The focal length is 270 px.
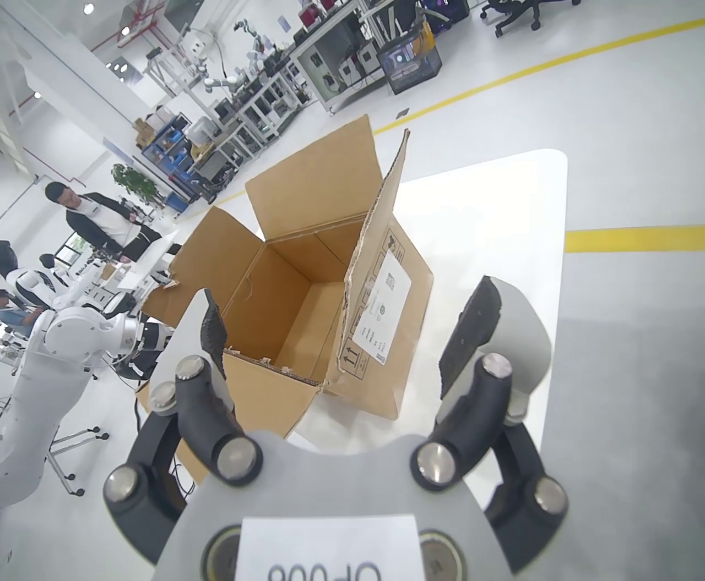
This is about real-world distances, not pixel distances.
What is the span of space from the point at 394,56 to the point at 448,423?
131.25 inches

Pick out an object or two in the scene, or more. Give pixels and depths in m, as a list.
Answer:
- box (286, 286): 0.582 m

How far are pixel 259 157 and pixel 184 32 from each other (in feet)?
10.491

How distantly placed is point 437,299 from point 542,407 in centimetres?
19.1

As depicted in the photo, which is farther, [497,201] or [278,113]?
[278,113]

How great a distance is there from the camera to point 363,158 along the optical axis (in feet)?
1.119

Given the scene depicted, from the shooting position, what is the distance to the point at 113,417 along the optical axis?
7.529 feet

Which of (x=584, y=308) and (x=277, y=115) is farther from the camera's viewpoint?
(x=277, y=115)

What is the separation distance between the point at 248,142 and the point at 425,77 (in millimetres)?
3347

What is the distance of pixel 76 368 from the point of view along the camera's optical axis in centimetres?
43.4

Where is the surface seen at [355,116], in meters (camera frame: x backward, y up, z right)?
(-3.084, 1.971, 0.169)

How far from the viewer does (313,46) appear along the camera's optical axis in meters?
3.162

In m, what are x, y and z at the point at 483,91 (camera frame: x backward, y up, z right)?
(-1.843, 1.412, 1.060)

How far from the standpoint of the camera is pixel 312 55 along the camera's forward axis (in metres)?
3.231

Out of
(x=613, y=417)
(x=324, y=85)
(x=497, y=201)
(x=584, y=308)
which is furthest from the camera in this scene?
(x=324, y=85)

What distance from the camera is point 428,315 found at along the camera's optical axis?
0.407 m

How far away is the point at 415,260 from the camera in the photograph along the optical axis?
1.264 ft

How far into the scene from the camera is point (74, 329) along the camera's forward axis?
0.411m
